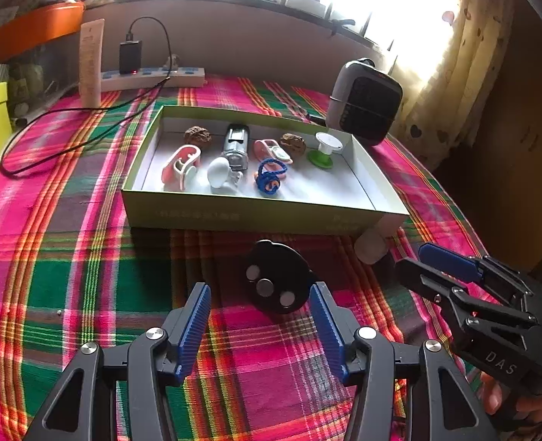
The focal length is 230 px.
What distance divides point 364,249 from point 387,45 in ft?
2.636

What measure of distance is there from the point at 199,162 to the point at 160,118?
7.3cm

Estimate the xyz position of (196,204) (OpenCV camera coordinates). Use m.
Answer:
(-0.047, -0.010, 0.143)

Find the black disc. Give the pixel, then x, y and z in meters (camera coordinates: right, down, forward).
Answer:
(277, 281), at (0.004, 0.036, 0.134)

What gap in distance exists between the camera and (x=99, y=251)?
0.130 meters

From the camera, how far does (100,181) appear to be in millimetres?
170

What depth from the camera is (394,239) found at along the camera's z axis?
0.729ft

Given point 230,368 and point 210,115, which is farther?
point 210,115

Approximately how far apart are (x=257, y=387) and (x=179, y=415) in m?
0.047

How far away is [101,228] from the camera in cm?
14.1

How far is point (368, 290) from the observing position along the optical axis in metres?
0.170

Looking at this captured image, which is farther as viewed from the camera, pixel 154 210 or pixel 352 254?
pixel 352 254

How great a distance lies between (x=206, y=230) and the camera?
16.6cm

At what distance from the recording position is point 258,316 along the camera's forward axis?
13.5 cm

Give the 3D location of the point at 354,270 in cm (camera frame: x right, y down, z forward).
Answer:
(6.9, 4.0, 18.0)

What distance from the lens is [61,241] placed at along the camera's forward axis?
0.400ft

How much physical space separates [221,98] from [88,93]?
22.2 cm

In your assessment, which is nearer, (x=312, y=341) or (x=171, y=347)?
(x=171, y=347)
